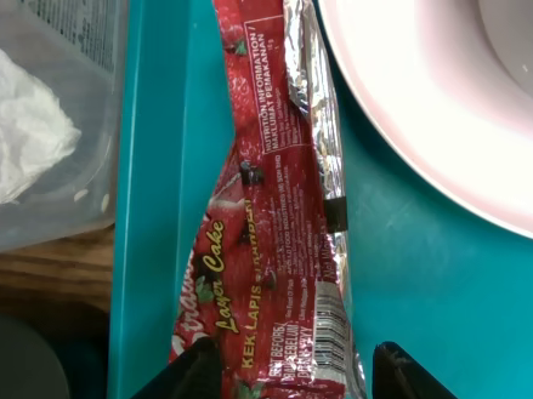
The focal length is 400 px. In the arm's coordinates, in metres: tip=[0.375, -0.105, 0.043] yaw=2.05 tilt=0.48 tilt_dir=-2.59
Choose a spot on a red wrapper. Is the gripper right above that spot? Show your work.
Red wrapper: pixel (261, 301)
Going straight down, the gripper lands at: (299, 323)
Offset right in the picture ~ -0.013 m
Offset up in the picture ~ 0.007 m
Picture right, in the arm's axes = (cos(yaw), sin(yaw)) = (cos(2.05), sin(2.05)) = (-0.461, 0.887)
Picture up, in the arm's axes = (-sin(yaw), cos(yaw)) = (-0.887, -0.461)
Move = offset right * picture right + offset up * picture up = -0.013 * (-0.461, 0.887) + 0.007 * (-0.887, -0.461) = (0.000, -0.015) m
New position = tip + move = (0.375, -0.105) + (0.000, -0.015) = (0.375, -0.120) m
Distance to move = sqrt(0.000**2 + (-0.015)**2) = 0.015 m
Lined up (within 0.02 m)? 0.015 < 0.02, so yes
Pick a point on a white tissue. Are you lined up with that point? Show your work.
White tissue: pixel (10, 134)
Going straight down, the gripper lands at: (299, 323)
Offset right in the picture ~ -0.098 m
Offset up in the picture ~ 0.062 m
Picture right, in the arm's axes = (cos(yaw), sin(yaw)) = (cos(2.05), sin(2.05)) = (-0.461, 0.887)
Picture up, in the arm's axes = (-sin(yaw), cos(yaw)) = (-0.887, -0.461)
Move = offset right * picture right + offset up * picture up = -0.098 * (-0.461, 0.887) + 0.062 * (-0.887, -0.461) = (-0.010, -0.116) m
New position = tip + move = (0.375, -0.105) + (-0.010, -0.116) = (0.365, -0.221) m
Distance to move = sqrt((-0.010)**2 + (-0.116)**2) = 0.116 m
Lined up (within 0.02 m)? 0.116 >= 0.02, so no
